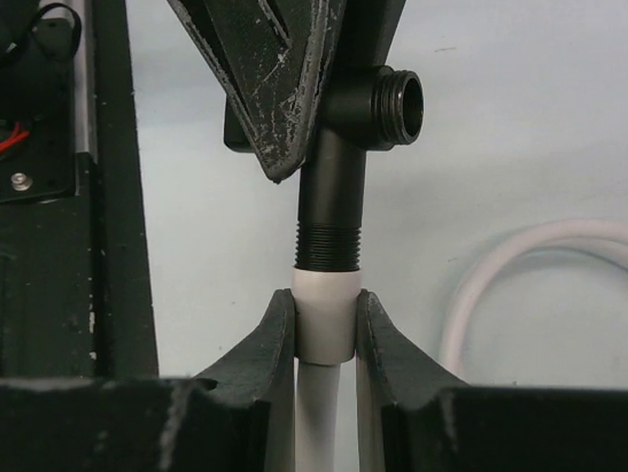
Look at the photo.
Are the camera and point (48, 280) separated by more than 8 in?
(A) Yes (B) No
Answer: A
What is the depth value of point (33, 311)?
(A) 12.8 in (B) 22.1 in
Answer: A
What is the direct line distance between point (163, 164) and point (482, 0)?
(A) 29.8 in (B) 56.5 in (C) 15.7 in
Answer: C
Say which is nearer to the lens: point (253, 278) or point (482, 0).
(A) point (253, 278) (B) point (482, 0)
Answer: A
